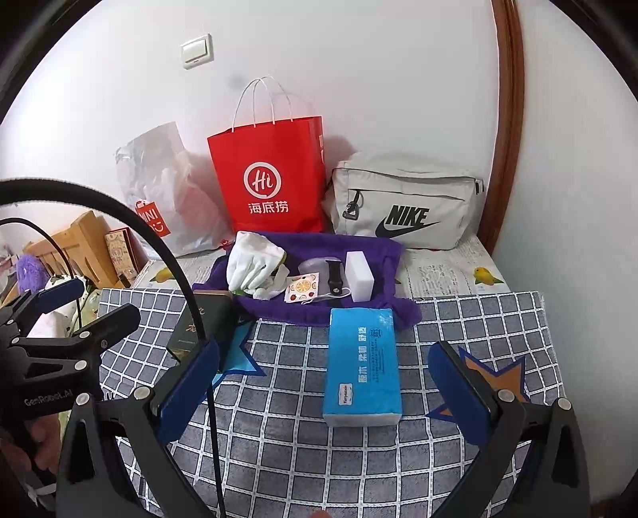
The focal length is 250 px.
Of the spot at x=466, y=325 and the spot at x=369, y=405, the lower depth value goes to the spot at x=369, y=405.
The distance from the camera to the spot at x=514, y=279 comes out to 558 millimetres.
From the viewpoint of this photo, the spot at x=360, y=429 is 256 millimetres away.
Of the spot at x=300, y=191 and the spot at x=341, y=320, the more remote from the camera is the spot at x=300, y=191.
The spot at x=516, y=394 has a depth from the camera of 245 millimetres.
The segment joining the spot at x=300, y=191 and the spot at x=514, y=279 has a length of 635 millimetres.
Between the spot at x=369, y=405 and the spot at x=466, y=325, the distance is 230 millimetres.
